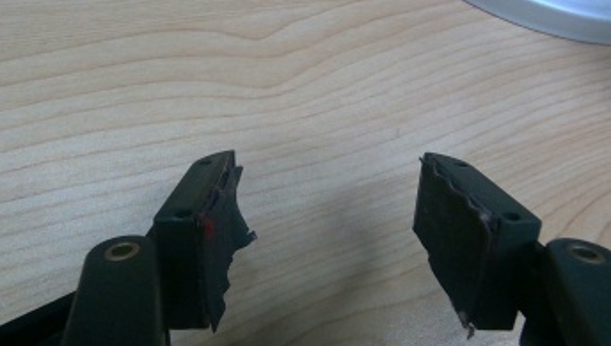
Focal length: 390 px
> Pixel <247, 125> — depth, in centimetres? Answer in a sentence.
Along the camera's viewing axis, pixel <247, 125> is 13.5 centimetres out.
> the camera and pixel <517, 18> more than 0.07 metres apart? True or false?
True
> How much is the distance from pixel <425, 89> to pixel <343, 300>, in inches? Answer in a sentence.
From pixel <425, 89> to pixel <343, 300> it is 3.5 inches.
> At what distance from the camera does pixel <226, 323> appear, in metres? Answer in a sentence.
Pixel <226, 323> lies at roughly 0.105 metres from the camera.
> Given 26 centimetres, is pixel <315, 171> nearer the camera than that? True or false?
True
